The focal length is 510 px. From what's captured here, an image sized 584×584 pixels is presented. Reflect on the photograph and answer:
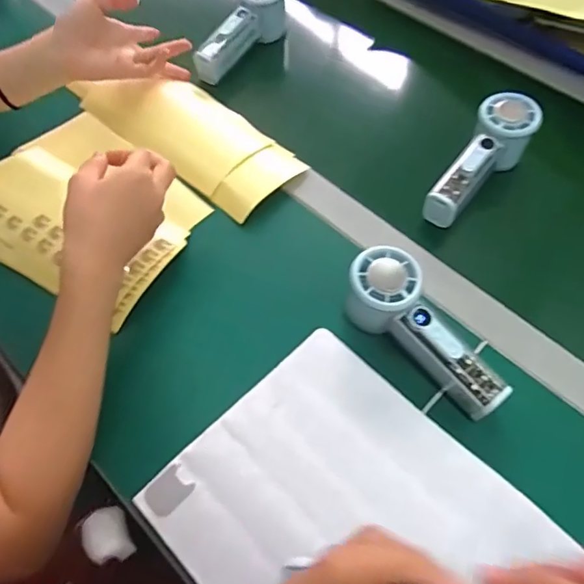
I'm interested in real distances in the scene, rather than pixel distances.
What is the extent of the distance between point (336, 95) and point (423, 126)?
0.438ft

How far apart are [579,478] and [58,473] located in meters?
0.407

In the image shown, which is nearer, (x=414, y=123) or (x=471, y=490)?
(x=471, y=490)

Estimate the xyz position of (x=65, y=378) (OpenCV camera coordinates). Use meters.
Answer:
(-0.165, 0.063, 0.370)

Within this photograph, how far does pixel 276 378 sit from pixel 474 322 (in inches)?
7.31

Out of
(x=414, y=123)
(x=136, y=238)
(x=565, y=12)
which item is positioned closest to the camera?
(x=136, y=238)

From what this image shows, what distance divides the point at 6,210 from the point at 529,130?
1.691ft

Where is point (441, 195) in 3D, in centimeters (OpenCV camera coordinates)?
(14.2, -9.1, 48.1)

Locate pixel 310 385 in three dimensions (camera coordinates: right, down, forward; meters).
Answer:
(0.015, 0.075, 0.403)

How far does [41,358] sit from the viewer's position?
1.213ft

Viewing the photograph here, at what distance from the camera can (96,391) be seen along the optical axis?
389 mm

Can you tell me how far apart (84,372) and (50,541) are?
11.9cm

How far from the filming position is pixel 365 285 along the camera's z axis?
15.86 inches

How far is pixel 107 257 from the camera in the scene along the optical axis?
1.273ft

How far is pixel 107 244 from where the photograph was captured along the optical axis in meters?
0.388

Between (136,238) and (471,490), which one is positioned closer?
(471,490)

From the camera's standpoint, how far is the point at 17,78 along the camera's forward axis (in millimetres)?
507

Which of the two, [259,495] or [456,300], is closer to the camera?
[259,495]

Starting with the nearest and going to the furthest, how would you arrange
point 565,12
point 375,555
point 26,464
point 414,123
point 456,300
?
point 375,555 → point 26,464 → point 456,300 → point 565,12 → point 414,123

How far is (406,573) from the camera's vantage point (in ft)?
0.524

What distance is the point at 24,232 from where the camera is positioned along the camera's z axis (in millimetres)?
481

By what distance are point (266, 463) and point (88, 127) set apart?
0.434 metres

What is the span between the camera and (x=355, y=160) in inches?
29.94
